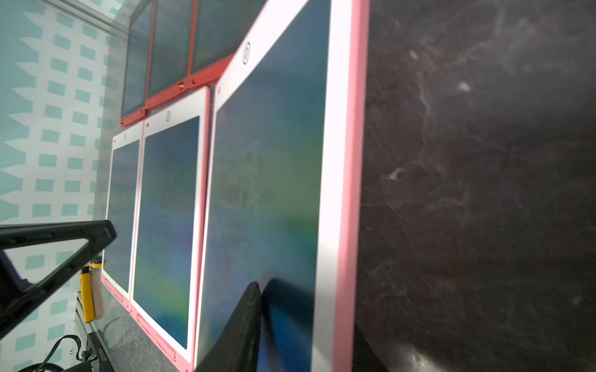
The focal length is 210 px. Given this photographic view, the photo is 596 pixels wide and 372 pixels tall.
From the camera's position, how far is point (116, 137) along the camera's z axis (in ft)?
1.456

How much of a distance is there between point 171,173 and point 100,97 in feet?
1.981

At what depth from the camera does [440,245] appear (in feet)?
0.319

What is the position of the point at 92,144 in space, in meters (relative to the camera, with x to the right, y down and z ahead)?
(-0.587, -0.097, 0.610)

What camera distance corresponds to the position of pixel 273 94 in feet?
0.336

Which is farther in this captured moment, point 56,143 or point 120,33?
point 56,143

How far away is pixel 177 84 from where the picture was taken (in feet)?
0.900

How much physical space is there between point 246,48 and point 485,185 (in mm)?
152

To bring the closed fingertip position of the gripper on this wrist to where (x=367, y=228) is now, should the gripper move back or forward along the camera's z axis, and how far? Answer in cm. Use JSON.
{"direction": "forward", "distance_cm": 2.3}

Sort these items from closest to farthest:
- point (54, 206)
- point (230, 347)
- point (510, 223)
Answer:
point (230, 347), point (510, 223), point (54, 206)

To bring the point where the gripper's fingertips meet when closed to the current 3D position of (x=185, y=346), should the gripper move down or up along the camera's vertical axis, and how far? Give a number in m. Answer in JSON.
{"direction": "down", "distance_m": 0.109}

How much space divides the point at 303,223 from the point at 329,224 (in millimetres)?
13

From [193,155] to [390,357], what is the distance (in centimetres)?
22.8

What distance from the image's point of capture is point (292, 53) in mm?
87

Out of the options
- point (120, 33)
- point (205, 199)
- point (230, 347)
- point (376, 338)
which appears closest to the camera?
point (230, 347)

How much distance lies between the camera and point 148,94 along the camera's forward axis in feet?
1.122

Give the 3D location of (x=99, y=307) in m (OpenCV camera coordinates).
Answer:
(-0.408, 0.253, 0.440)

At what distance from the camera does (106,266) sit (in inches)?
16.74

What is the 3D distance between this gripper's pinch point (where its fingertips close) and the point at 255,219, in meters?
0.041

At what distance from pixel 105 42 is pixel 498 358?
3.177 ft

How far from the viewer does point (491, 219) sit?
8.7 cm

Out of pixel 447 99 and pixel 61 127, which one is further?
pixel 61 127

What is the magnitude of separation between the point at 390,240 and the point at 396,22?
0.112 m

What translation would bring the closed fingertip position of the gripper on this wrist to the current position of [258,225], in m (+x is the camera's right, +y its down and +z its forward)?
(-0.018, -0.029, 0.013)

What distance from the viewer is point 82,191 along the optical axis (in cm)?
59.2

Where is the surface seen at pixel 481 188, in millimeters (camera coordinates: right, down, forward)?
(82, 4, 90)

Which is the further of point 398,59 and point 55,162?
point 55,162
